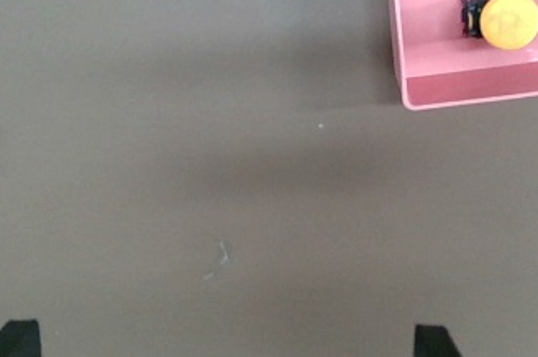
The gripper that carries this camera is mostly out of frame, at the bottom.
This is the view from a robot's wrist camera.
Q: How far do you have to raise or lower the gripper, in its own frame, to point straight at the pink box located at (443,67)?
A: 0.053 m up
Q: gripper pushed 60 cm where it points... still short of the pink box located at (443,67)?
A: no
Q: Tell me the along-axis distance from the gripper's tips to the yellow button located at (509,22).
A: about 0.267 m
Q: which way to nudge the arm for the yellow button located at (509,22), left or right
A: right
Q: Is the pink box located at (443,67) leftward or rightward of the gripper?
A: right
